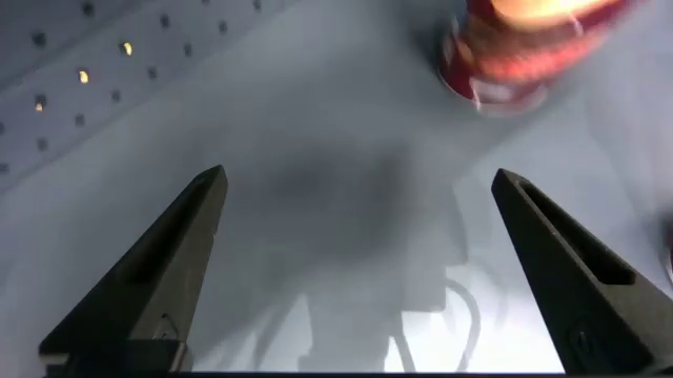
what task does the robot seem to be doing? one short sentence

It looks like it may be reaching to pick up a red, can-like object, though one frame doesn't confirm it.

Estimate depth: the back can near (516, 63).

162 millimetres.

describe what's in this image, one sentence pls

Two dark gripper fingers are open over a shiny grey surface, with a blurry red, can-like object at the upper right and a panel with rows of holes at the upper left.

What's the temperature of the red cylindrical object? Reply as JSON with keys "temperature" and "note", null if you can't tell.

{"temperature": null, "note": "can't tell temperature from a photo"}

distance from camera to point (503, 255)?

183 millimetres.

